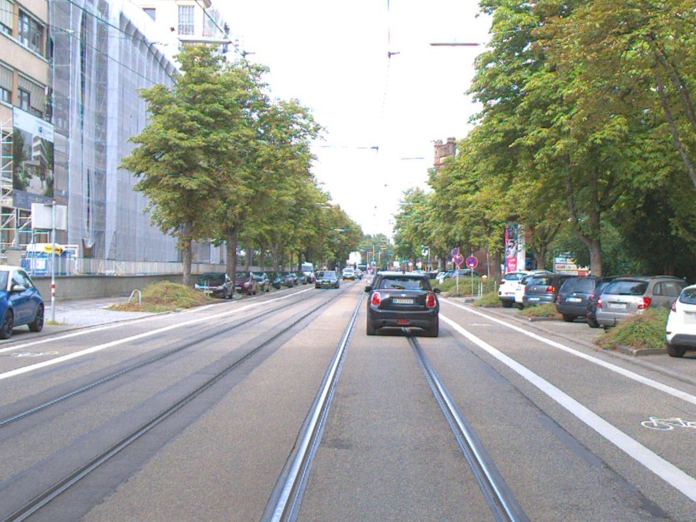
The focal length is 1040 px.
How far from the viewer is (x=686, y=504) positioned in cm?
687

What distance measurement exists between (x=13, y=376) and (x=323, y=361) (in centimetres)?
480

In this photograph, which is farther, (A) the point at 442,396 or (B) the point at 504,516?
(A) the point at 442,396

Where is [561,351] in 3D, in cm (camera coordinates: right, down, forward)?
(415, 168, 2002)

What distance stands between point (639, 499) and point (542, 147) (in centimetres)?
2801

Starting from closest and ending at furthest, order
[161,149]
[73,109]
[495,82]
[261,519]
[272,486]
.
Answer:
1. [261,519]
2. [272,486]
3. [495,82]
4. [161,149]
5. [73,109]

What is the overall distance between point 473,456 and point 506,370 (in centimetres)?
752

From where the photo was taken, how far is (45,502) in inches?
277

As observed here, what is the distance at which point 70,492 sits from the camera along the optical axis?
7.17m

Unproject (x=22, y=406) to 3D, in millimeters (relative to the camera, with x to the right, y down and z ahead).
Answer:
(-3470, 1488, 11364)

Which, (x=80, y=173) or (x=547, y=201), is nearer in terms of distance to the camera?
(x=547, y=201)

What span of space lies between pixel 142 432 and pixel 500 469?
349cm

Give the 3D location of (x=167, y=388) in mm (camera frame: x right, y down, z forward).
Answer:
(-2237, 1512, 13113)

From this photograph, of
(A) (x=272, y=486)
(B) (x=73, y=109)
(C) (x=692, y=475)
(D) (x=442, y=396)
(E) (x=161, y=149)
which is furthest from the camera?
(B) (x=73, y=109)

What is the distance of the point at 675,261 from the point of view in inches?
1664

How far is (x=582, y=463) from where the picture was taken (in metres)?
8.27

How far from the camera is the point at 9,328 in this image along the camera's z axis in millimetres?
22689

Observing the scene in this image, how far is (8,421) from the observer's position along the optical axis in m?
10.3

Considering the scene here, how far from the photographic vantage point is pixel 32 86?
67.4 metres

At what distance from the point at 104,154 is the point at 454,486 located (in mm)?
71709

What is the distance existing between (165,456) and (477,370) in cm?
814

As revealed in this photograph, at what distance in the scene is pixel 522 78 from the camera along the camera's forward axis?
36518 millimetres

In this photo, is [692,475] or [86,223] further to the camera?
[86,223]
